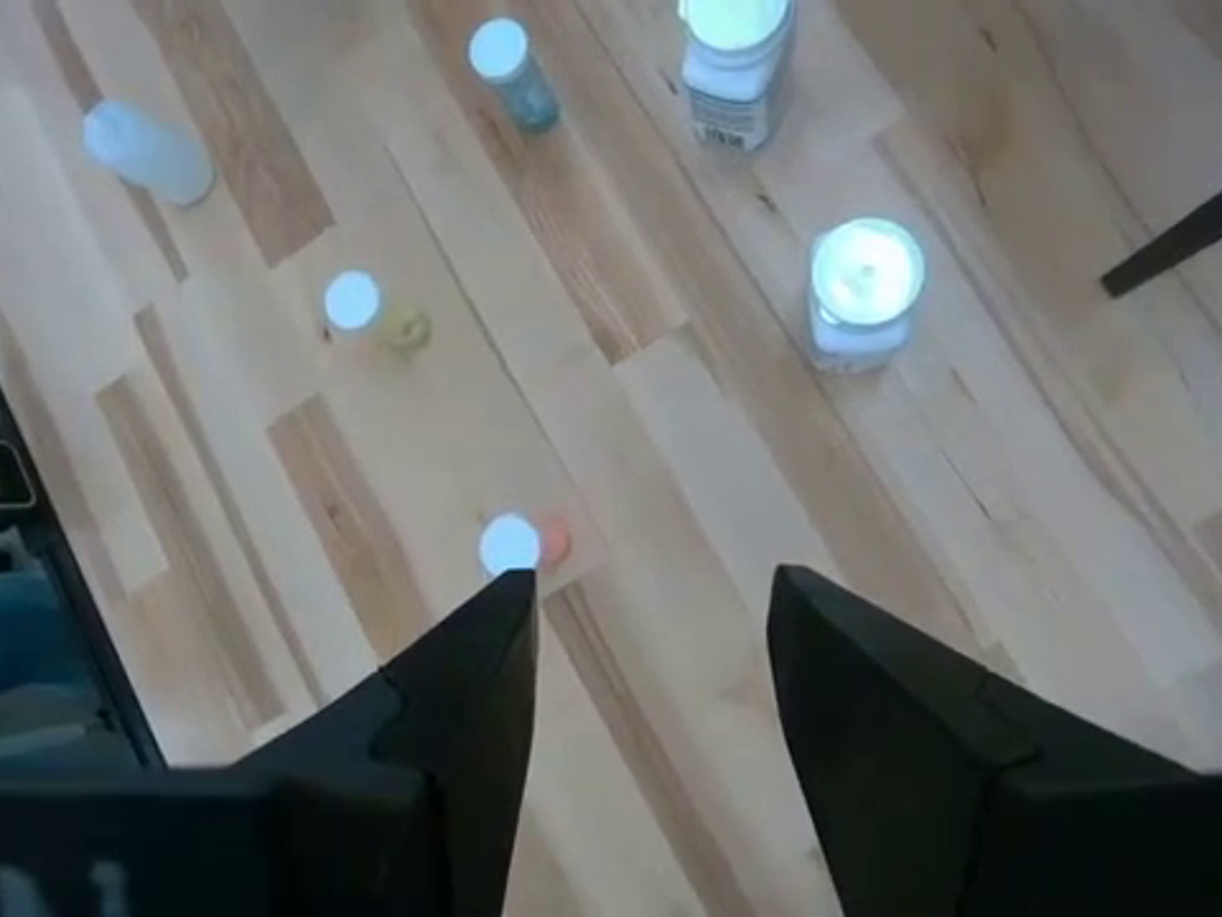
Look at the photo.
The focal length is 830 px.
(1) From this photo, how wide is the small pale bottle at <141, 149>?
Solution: 34 mm
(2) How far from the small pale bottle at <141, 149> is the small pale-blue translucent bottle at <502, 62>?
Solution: 196 mm
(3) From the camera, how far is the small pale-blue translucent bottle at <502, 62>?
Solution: 356 mm
